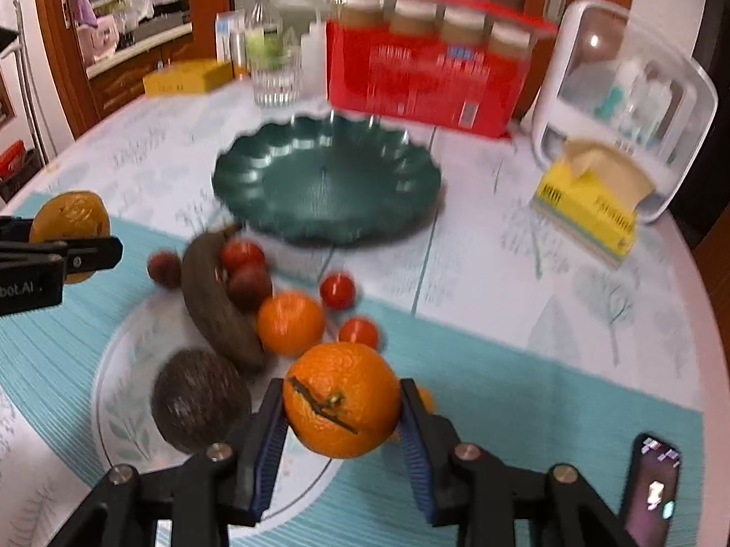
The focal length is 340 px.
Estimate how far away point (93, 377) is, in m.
0.21
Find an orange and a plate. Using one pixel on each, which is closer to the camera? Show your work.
Orange: pixel (350, 384), depth ~ 9.9 cm
Plate: pixel (332, 178), depth ~ 34.4 cm
Compare the depths: 9.9 < 34.4
Closer to the camera: orange
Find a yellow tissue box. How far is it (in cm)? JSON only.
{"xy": [197, 75], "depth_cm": 48.9}
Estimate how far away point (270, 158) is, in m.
0.36
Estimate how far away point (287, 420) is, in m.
0.10
